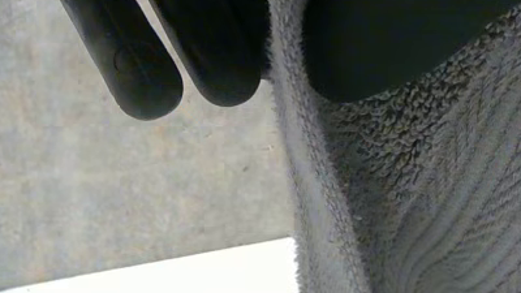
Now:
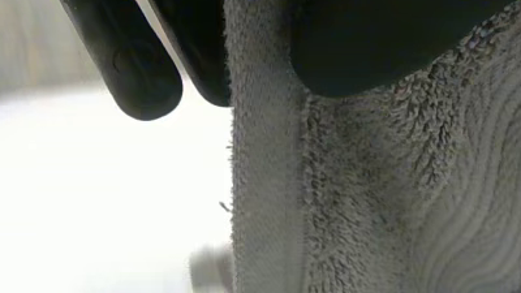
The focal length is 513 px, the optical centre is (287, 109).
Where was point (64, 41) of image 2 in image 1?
[76, 221]
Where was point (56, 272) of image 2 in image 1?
out of view
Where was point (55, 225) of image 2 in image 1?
out of view
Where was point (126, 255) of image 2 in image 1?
out of view
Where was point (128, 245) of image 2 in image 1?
out of view
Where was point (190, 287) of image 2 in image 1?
out of view
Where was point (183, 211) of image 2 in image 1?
out of view
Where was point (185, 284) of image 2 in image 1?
out of view
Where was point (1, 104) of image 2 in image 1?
out of view
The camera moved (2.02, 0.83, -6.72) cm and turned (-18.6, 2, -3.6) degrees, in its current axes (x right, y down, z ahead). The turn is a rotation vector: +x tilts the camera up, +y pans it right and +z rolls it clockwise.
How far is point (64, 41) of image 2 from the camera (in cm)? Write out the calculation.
Match in image 1: (76, 221)
Lens distortion: small
With the camera's turn undone = (76, 221) rotated by (18.6, -2, 3.6) degrees = (56, 39)
Shift in x = 56 − 64 = -8 px, too small to triangulate
Depth ≈ 70.0 cm
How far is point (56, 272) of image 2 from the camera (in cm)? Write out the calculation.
Match in image 1: out of view, so can't triangulate
Depth ≈ 36.9 cm
